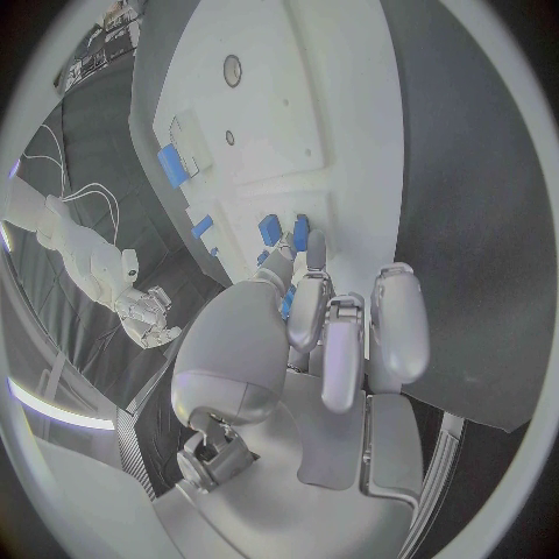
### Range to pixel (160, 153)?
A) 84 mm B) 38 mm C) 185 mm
C)

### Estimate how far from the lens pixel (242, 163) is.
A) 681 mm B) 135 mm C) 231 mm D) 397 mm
B)

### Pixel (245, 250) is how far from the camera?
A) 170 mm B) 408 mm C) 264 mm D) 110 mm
C)

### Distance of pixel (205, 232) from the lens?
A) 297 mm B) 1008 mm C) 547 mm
A)

